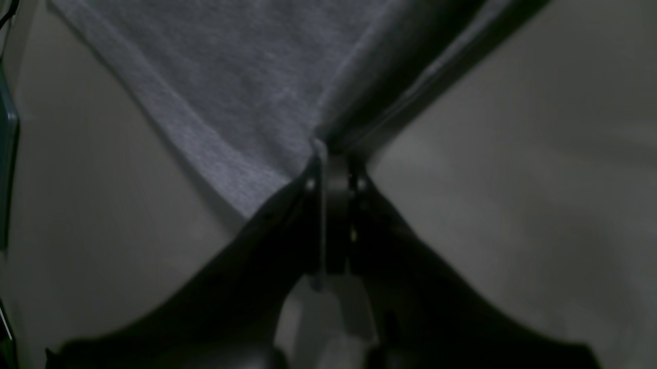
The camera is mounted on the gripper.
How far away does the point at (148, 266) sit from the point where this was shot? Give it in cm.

16.5 cm.

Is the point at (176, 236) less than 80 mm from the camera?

No.

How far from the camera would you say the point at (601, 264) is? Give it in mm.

111 mm.

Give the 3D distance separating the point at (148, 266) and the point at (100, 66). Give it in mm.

126 mm.

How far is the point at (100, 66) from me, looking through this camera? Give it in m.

0.169 m.

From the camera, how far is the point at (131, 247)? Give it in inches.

6.6 in.

